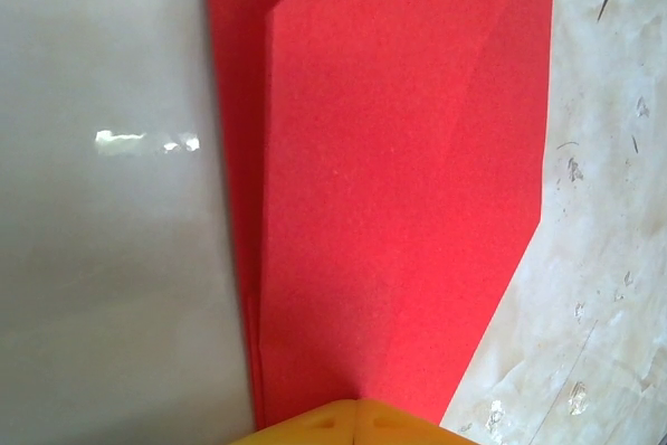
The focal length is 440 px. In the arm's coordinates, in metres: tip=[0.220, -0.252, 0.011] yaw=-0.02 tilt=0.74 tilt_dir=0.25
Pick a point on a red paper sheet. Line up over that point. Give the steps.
Red paper sheet: pixel (392, 212)
Where the gripper would land: (349, 418)
Error right in the picture: about 0.011 m
Error up in the picture: about 0.043 m
Picture right, in the arm's axes = (cos(yaw), sin(yaw)) = (cos(-0.02), sin(-0.02)) = (1.000, -0.020)
Picture up, in the arm's axes = (-sin(yaw), cos(yaw)) = (0.020, 1.000)
Move = error right * picture right + error up * picture up = 0.011 * (1.000, -0.020) + 0.043 * (0.020, 1.000) = (0.012, 0.043) m
New position = tip + move = (0.220, -0.252) + (0.012, 0.043) = (0.232, -0.209) m
Distance to move = sqrt(0.012^2 + 0.043^2) = 0.045 m
Lined up before the move (within 0.02 m)? 0.045 >= 0.02, so no
